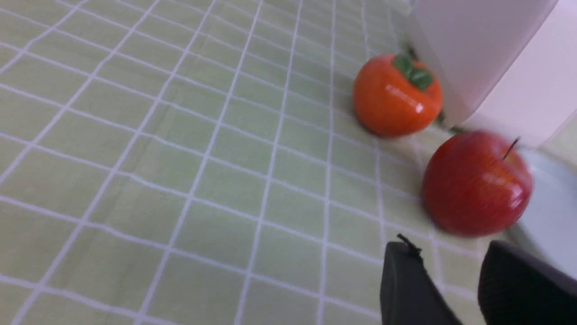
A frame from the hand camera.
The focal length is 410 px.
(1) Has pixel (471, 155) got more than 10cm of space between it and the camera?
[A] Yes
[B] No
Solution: A
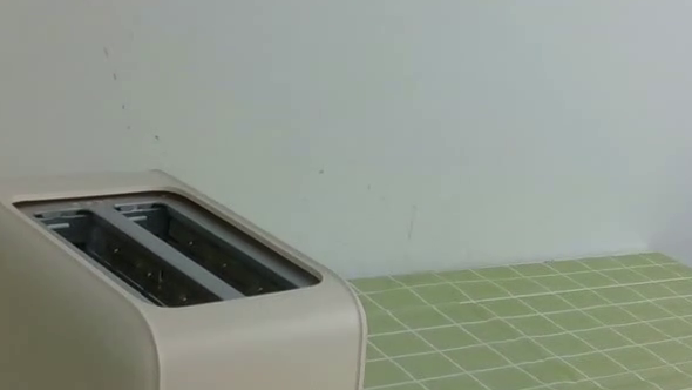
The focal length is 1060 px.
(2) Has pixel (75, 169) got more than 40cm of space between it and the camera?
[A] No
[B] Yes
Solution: B
